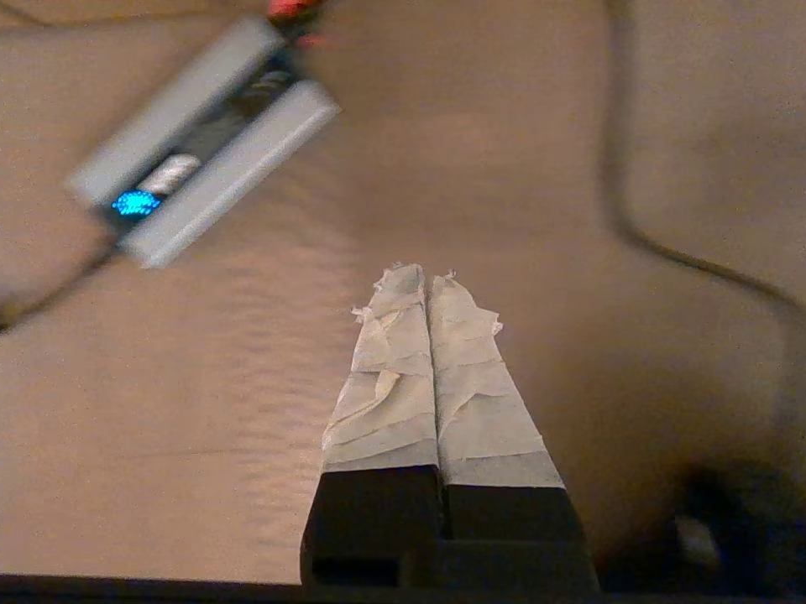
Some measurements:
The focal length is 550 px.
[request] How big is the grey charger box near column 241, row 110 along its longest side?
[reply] approximately 196 millimeters
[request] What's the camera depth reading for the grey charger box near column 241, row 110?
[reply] approximately 446 millimeters
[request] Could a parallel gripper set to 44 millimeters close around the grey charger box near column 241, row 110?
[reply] no
